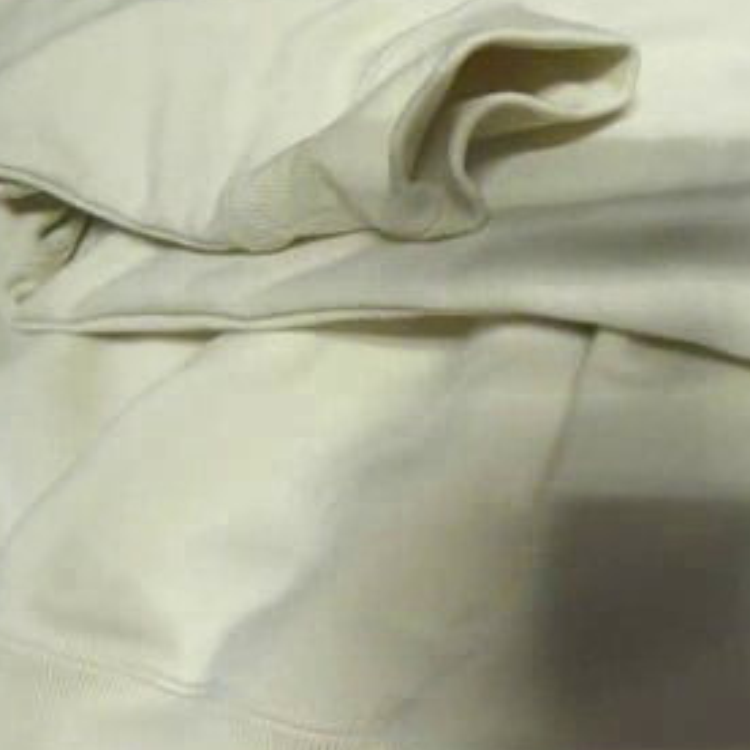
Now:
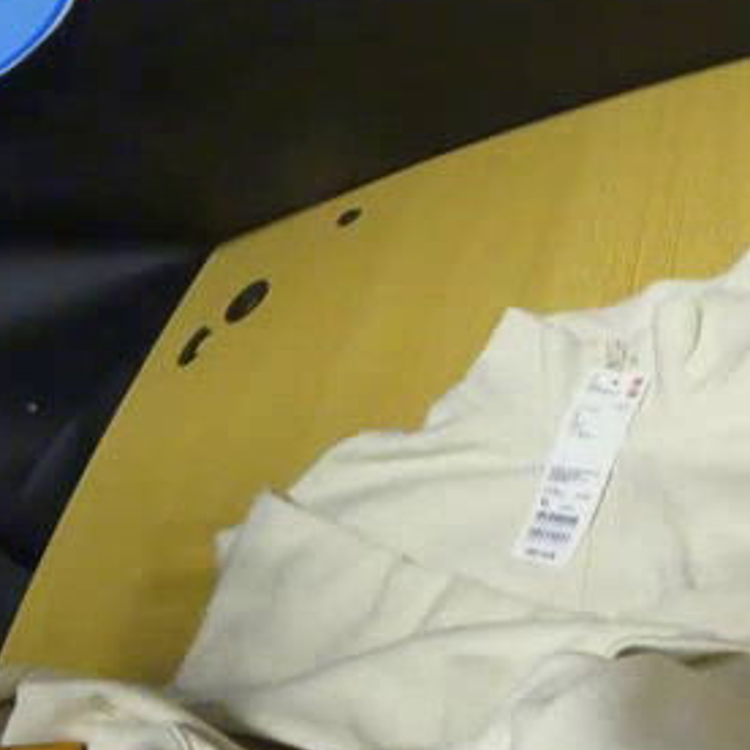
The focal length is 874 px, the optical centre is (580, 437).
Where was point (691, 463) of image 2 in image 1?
out of view
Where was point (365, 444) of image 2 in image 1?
out of view
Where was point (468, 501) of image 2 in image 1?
out of view
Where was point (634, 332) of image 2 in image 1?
out of view
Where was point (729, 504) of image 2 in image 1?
out of view
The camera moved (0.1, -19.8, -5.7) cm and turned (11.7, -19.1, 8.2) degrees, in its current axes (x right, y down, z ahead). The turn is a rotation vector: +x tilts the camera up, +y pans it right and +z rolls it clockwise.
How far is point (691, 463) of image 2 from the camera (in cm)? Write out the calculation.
Match in image 1: out of view, so can't triangulate
Depth ≈ 39.9 cm
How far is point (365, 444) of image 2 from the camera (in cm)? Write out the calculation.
Match in image 1: out of view, so can't triangulate
Depth ≈ 49.5 cm
